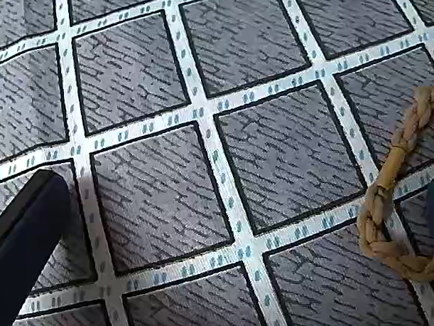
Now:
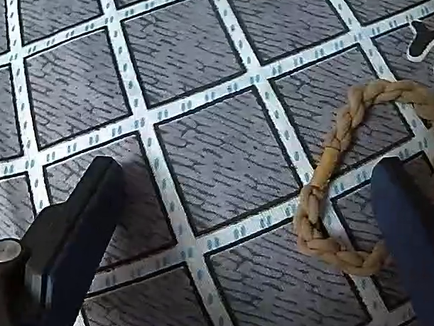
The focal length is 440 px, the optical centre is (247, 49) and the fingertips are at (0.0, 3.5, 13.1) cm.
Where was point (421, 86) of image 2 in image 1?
out of view
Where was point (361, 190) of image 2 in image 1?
[423, 193]
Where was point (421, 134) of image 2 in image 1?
out of view
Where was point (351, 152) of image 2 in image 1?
[416, 154]
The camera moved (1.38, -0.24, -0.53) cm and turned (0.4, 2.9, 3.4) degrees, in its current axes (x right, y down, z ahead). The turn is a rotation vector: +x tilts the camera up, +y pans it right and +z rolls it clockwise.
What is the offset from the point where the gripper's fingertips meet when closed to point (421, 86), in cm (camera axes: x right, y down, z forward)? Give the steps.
Same point in image 1: out of view, so can't triangulate
Estimated depth ≈ 13.6 cm
Right of the camera ≈ 5.7 cm
Down from the camera ≈ 1.2 cm
From the fingertips = (right, down, depth) - fingertips = (5.7, 1.2, 13.6) - (0.0, 3.5, 13.1) = (5.7, -2.3, 0.5) cm
Between the fingers? no
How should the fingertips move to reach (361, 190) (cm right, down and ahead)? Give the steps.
Same point in image 1: (423, 193)
Lens distortion: too large to triangulate
Estimated depth ≈ 12.1 cm
Right of the camera ≈ 3.3 cm
Down from the camera ≈ 4.1 cm
From the fingertips = (right, down, depth) - fingertips = (3.3, 4.1, 12.1) - (0.0, 3.5, 13.1) = (3.3, 0.6, -1.0) cm
Between the fingers? maybe
